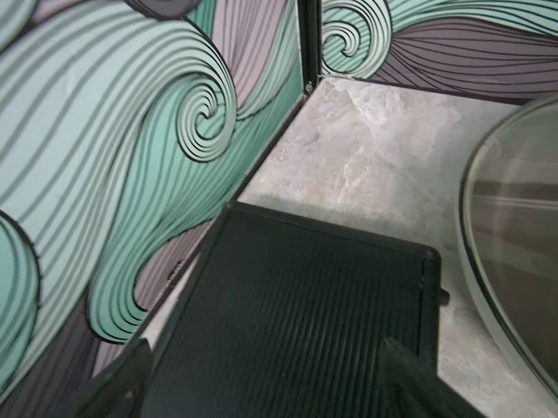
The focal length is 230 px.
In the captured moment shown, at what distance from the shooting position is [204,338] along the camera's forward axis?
0.674 ft

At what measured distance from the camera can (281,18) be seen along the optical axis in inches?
14.35

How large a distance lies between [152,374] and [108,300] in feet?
0.370

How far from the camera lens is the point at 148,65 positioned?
0.704 ft

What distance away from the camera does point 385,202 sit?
296 millimetres

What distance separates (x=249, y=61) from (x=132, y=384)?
0.366 meters

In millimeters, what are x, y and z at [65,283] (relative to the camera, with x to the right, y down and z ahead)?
(-203, 66, 208)

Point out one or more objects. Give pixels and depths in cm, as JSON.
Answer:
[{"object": "black ribbed case", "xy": [295, 289], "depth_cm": 21.4}]

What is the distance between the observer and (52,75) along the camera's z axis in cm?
15.8

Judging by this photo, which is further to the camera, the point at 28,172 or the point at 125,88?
the point at 125,88

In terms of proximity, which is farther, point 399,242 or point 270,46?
point 270,46

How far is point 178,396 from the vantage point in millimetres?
187

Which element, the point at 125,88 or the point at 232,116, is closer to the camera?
the point at 125,88

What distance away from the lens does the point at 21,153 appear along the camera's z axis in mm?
157

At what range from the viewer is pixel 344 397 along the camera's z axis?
0.171 meters

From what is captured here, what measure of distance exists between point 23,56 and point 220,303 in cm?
22.2

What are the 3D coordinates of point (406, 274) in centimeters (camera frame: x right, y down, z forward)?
(10.2, 5.0, 19.5)

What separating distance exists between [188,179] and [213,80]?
0.394ft
